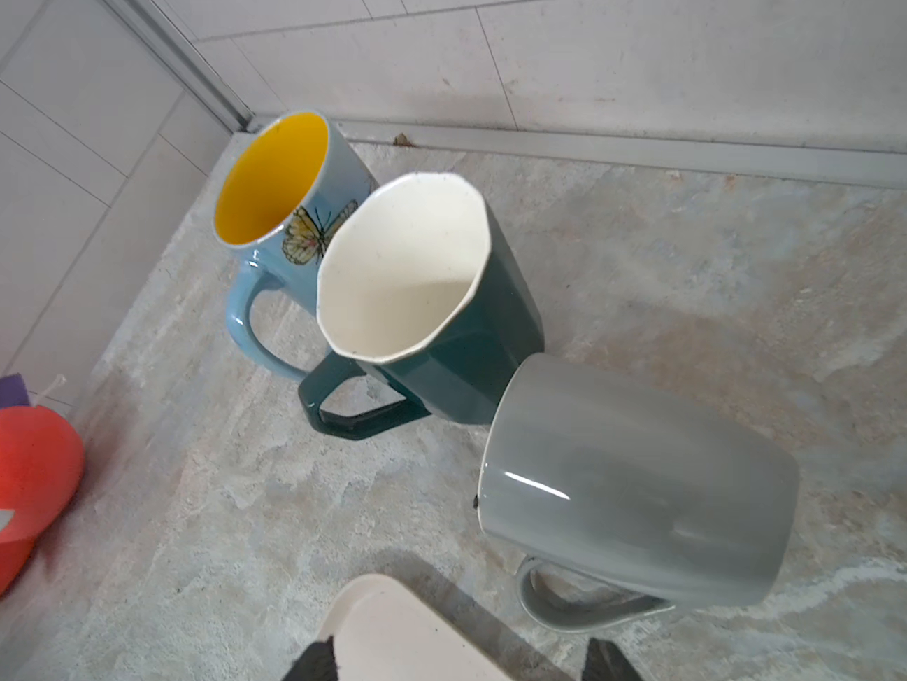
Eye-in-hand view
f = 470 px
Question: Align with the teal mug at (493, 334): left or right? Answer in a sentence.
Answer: Aligning the TCP with the teal mug at (493, 334) requires a shift to the right.

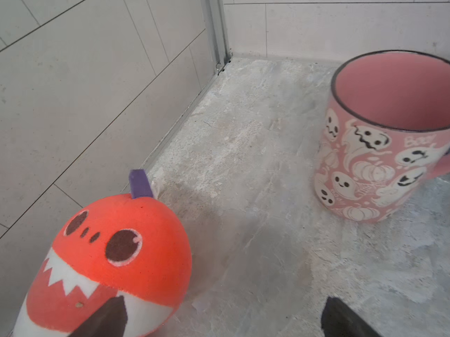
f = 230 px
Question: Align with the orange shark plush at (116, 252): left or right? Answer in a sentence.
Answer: Aligning the TCP with the orange shark plush at (116, 252) requires a shift to the left.

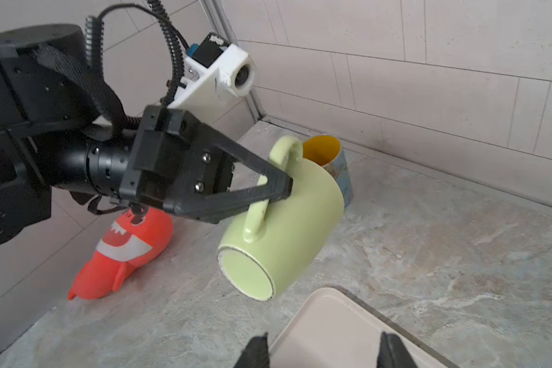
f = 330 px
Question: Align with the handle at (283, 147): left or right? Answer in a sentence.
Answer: Aligning the TCP with the handle at (283, 147) requires a shift to the left.

